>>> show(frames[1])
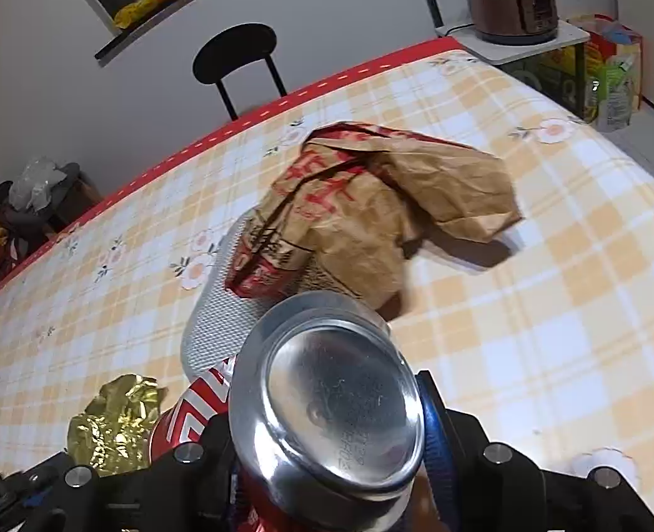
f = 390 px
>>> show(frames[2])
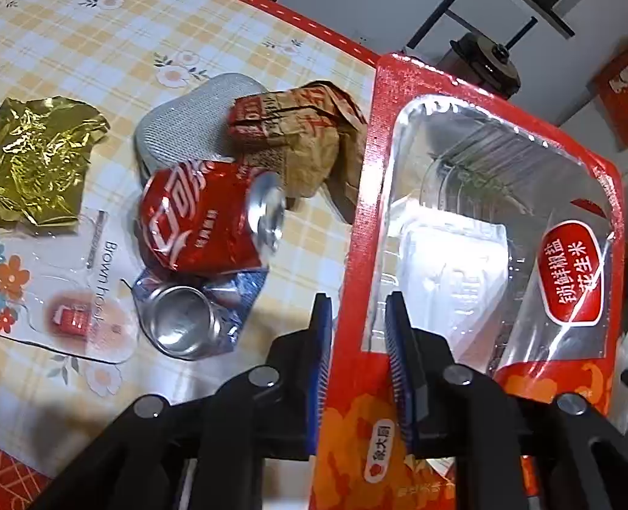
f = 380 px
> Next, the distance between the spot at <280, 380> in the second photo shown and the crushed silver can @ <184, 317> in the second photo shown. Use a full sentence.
Between the spot at <280, 380> in the second photo shown and the crushed silver can @ <184, 317> in the second photo shown, the distance is 7.1 inches.
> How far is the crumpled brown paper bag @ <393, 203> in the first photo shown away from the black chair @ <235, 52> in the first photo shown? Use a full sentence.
The straight-line distance between the crumpled brown paper bag @ <393, 203> in the first photo shown and the black chair @ <235, 52> in the first photo shown is 33.5 inches.
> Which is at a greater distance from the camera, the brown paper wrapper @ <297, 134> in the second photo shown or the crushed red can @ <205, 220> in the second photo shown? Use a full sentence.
In terms of distance to the camera, between the brown paper wrapper @ <297, 134> in the second photo shown and the crushed red can @ <205, 220> in the second photo shown the larger belongs to the brown paper wrapper.
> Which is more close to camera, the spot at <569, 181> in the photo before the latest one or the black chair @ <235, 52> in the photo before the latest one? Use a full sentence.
Checking the spot at <569, 181> in the photo before the latest one against the black chair @ <235, 52> in the photo before the latest one, the one with less depth is the spot at <569, 181> in the photo before the latest one.
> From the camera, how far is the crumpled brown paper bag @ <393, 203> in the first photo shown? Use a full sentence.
From the lens, the crumpled brown paper bag @ <393, 203> in the first photo shown is about 8.7 inches away.
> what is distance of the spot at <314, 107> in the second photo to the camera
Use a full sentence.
The spot at <314, 107> in the second photo is at a depth of 12.1 inches.
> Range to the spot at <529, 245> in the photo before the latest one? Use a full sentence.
The camera is separated from the spot at <529, 245> in the photo before the latest one by 8.1 inches.
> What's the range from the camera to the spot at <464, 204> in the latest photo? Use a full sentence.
In camera coordinates, the spot at <464, 204> in the latest photo has a depth of 5.4 inches.
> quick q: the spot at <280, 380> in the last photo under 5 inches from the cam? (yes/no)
Yes.
